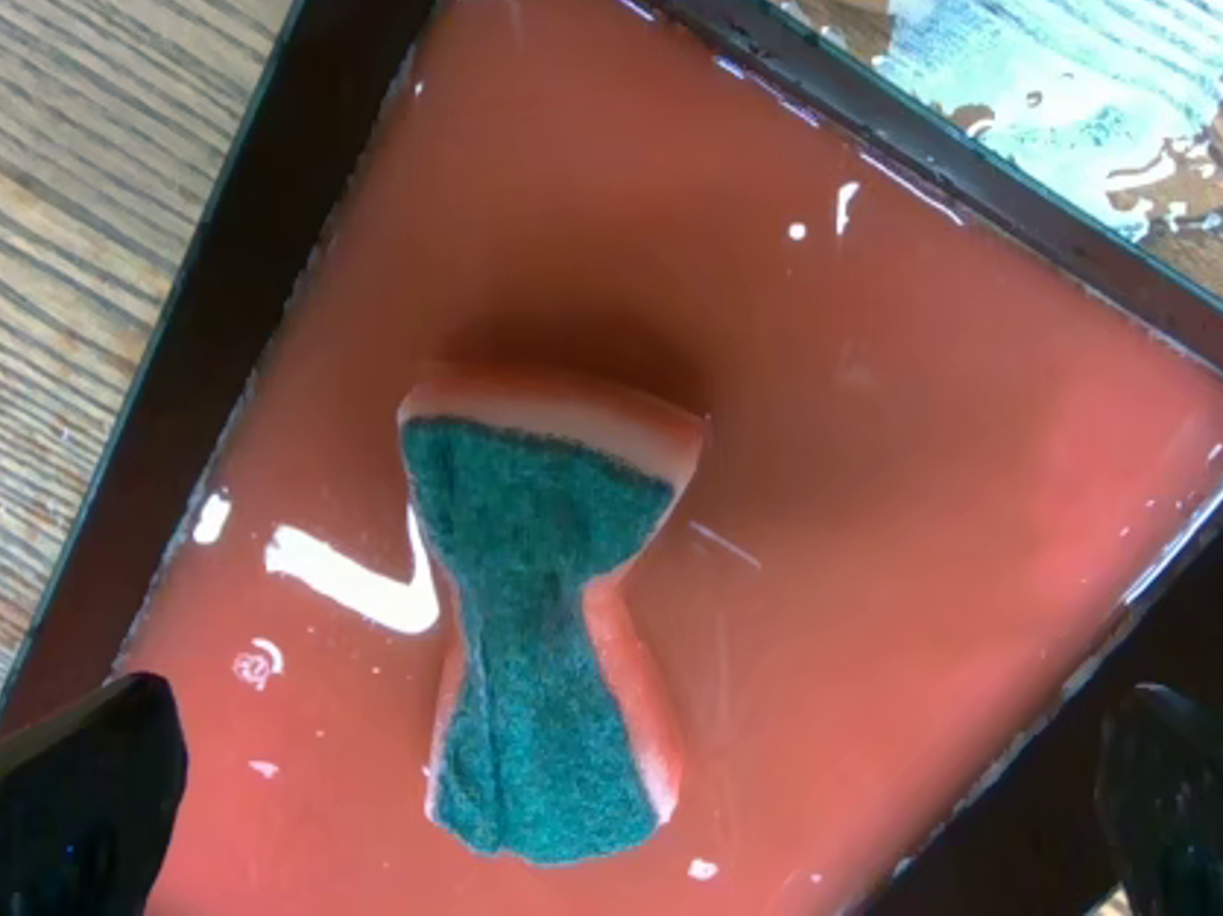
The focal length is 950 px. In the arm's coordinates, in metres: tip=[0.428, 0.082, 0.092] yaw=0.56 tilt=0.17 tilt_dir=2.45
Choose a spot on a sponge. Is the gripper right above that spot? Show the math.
Sponge: pixel (554, 458)
Where the gripper would land: (660, 472)
Gap right in the picture: about -0.017 m
Gap up in the picture: about 0.003 m
Picture right, in the arm's axes = (cos(yaw), sin(yaw)) = (cos(0.56), sin(0.56)) = (0.847, 0.531)
Picture up, in the arm's axes = (-sin(yaw), cos(yaw)) = (-0.531, 0.847)
Move = gap right * picture right + gap up * picture up = -0.017 * (0.847, 0.531) + 0.003 * (-0.531, 0.847) = (-0.016, -0.006) m
Target = tip + move = (0.428, 0.082) + (-0.016, -0.006) = (0.412, 0.076) m
Length of the move = sqrt((-0.016)^2 + (-0.006)^2) = 0.017 m
Lined up (within 0.02 m)? 0.017 < 0.02, so yes
